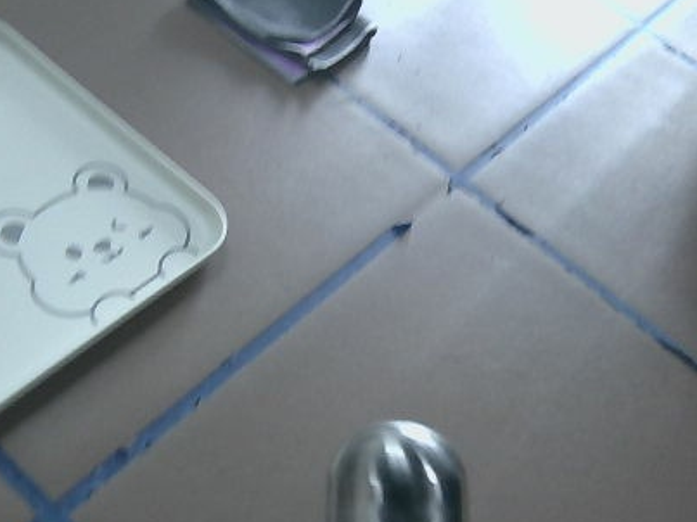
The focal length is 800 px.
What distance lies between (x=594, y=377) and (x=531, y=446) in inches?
3.35

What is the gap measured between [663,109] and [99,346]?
0.617 metres

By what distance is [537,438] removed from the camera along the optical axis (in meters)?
0.508

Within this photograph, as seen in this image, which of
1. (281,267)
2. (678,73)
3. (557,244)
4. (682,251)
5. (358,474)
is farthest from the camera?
(678,73)

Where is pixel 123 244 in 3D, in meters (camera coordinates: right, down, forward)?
(-0.142, -0.010, 0.510)

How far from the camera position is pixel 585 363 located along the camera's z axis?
562 millimetres

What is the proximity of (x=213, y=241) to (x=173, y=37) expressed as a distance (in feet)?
0.721

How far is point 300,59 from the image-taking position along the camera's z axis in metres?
0.674

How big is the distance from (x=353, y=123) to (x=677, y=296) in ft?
0.959

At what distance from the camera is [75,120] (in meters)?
0.568

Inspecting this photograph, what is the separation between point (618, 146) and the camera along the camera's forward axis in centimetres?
75.3

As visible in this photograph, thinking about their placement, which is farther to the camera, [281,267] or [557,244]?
[557,244]

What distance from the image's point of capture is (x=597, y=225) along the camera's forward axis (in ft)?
2.193

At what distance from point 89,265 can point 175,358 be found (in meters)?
0.083

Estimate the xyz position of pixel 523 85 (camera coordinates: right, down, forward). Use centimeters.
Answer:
(16.5, -16.6, 77.3)

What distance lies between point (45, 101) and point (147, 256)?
0.153 metres

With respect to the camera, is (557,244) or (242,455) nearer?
(242,455)

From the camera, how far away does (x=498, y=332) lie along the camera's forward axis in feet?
1.832

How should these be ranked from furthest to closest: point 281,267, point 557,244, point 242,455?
point 557,244 > point 281,267 > point 242,455

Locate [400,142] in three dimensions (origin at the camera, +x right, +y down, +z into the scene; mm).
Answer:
(42, -97, 664)

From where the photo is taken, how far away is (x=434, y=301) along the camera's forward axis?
56.0 centimetres

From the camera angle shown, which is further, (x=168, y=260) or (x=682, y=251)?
(x=682, y=251)

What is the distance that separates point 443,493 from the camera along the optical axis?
0.124 meters
